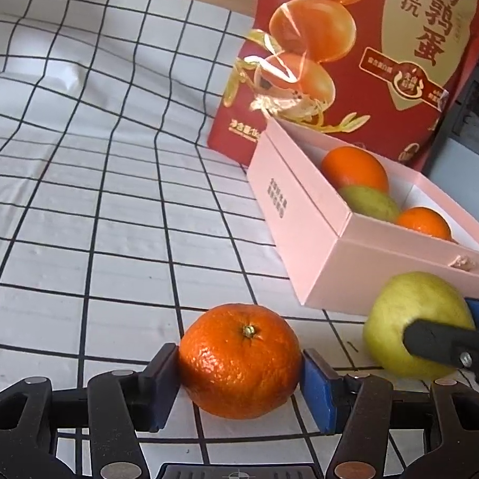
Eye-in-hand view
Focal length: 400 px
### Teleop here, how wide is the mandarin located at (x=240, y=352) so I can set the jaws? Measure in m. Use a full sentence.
The real-world width of the mandarin located at (x=240, y=352) is close to 0.043m.

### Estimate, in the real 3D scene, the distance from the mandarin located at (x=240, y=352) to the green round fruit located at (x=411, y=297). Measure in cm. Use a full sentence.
The segment joining the mandarin located at (x=240, y=352) and the green round fruit located at (x=411, y=297) has a length of 10.7cm.

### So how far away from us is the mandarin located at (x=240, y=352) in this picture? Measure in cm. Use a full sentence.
In this image, the depth of the mandarin located at (x=240, y=352) is roughly 12.8cm.

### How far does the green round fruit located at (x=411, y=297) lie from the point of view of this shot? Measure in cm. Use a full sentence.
From where the picture was taken, the green round fruit located at (x=411, y=297) is about 18.8cm away.

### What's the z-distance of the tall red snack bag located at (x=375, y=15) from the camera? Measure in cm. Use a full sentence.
The tall red snack bag located at (x=375, y=15) is at a depth of 33.4cm.

